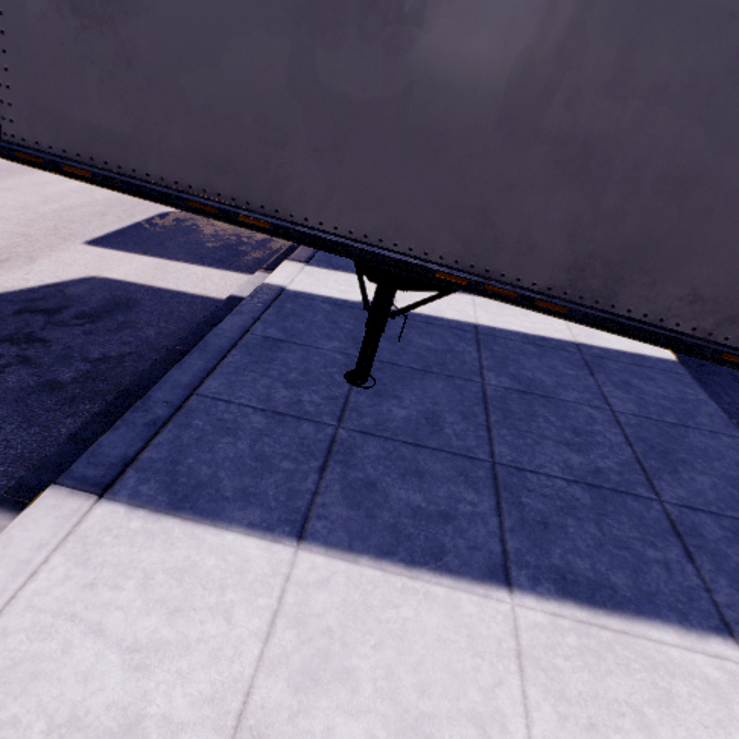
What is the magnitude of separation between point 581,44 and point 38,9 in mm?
3700

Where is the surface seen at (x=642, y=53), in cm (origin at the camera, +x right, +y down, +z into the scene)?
(163, -190, 301)

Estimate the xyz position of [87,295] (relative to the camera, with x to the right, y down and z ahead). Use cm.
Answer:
(-352, -92, 580)

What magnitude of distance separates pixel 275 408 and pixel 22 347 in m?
2.79

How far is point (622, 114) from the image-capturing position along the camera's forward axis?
317 cm

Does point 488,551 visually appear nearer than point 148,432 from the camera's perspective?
Yes

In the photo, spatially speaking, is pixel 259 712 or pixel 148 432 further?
pixel 148 432

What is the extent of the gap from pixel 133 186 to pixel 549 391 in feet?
14.0

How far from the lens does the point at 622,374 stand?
5686 millimetres

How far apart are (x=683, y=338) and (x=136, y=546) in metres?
3.99

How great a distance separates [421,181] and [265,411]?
2141 millimetres

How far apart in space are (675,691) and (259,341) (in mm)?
4059

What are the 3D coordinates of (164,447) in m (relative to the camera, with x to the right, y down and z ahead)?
(-1.47, 0.56, 3.38)

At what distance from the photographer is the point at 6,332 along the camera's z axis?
4797 millimetres

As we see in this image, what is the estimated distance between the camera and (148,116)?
3.53 m

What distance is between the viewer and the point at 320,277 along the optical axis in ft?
22.6

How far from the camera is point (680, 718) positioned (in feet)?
8.02

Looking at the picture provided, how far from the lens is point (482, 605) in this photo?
2765mm

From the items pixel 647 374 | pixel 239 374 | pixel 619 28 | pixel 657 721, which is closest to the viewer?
pixel 657 721

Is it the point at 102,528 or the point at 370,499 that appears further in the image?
the point at 370,499

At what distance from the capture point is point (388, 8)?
3.05 m

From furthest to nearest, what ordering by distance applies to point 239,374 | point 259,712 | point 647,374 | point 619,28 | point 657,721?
point 647,374, point 239,374, point 619,28, point 657,721, point 259,712

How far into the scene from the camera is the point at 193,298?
6228mm
